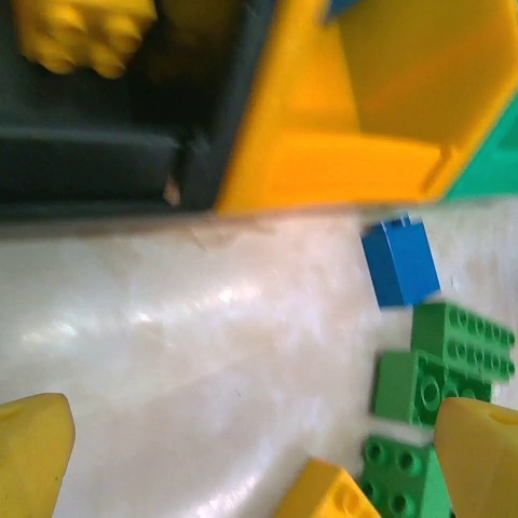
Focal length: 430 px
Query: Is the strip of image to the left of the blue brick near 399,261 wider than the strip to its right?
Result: Yes
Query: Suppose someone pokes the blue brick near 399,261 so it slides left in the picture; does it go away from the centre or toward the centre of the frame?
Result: Toward the centre
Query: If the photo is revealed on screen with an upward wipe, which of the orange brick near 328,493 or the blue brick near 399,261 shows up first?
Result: The orange brick
